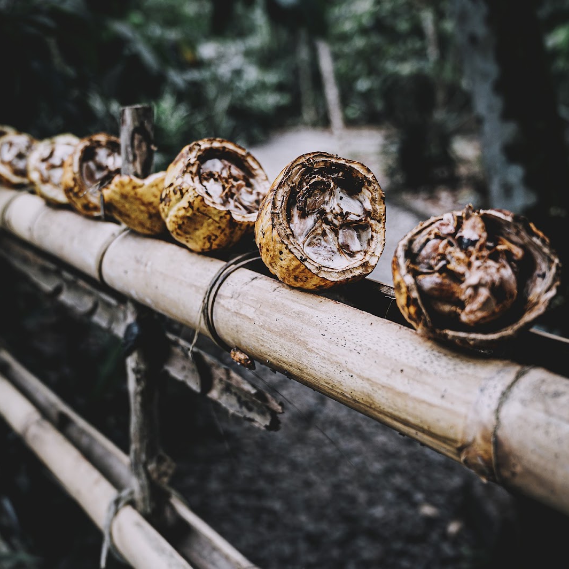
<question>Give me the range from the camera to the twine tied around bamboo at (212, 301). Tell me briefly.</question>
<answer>535mm from the camera.</answer>
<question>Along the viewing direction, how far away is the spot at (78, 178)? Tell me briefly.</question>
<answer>Estimated at 688mm.</answer>
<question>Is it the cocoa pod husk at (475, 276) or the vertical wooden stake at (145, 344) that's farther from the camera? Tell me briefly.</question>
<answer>My answer is the vertical wooden stake.</answer>
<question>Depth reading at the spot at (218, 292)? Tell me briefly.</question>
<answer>Its depth is about 534mm.</answer>
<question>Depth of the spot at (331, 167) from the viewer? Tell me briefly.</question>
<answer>505mm.</answer>
